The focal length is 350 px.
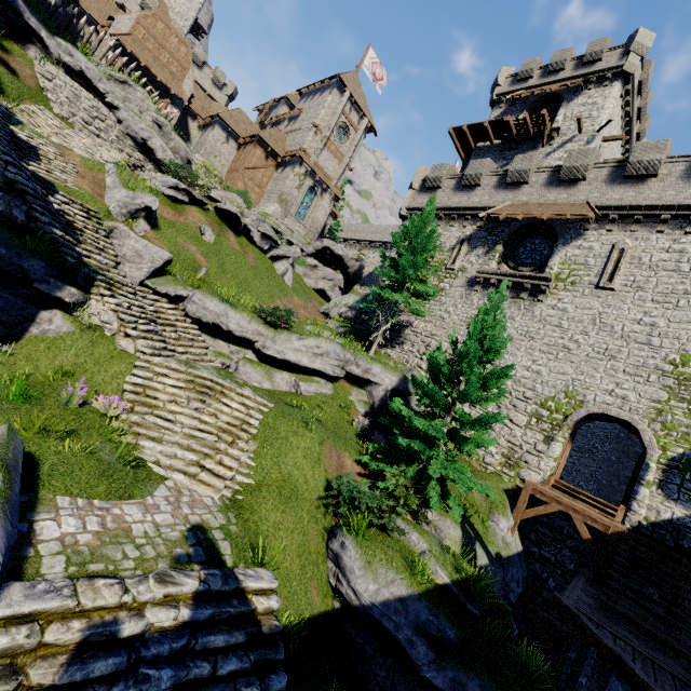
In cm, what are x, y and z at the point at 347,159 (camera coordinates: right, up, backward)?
(17, 1986, -3684)

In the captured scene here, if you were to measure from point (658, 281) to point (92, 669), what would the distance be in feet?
71.7

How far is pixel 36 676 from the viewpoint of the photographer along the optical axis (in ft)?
12.0

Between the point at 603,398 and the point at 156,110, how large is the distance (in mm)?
31665

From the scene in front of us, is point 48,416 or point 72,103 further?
point 72,103

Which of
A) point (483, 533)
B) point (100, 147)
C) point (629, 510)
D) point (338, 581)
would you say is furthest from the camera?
point (100, 147)

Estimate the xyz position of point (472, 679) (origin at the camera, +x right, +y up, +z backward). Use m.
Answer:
(2.35, -6.18, -6.39)

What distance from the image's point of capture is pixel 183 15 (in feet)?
148

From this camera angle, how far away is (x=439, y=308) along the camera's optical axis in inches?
870

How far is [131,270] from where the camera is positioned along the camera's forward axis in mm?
13516

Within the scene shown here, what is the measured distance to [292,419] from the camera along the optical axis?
10.9 metres

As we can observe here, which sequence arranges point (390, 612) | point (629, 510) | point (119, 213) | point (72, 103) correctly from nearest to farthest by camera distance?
point (390, 612) < point (629, 510) < point (119, 213) < point (72, 103)

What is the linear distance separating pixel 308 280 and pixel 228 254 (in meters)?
11.1

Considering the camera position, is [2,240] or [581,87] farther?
[581,87]

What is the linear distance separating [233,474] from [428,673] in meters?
5.76

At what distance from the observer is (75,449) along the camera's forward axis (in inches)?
274

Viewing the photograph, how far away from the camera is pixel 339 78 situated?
3400 cm

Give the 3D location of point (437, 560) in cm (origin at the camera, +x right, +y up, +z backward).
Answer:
(225, -526, -843)

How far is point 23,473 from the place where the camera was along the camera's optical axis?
5.89 metres

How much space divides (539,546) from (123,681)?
50.4 feet

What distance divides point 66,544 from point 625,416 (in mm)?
18668

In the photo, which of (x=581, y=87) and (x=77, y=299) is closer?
(x=77, y=299)

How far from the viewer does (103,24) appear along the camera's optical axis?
26578mm
